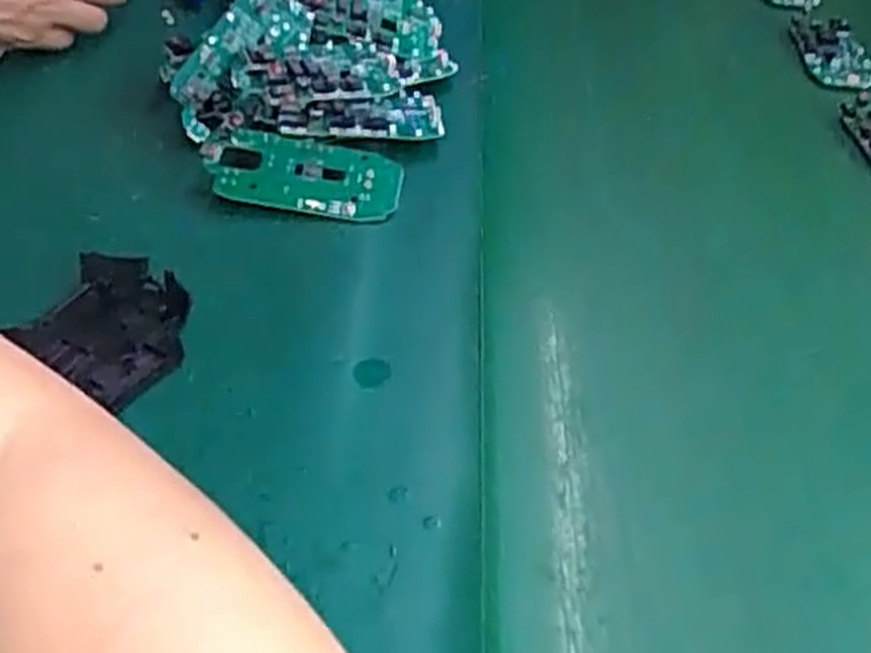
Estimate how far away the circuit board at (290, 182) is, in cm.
46.3
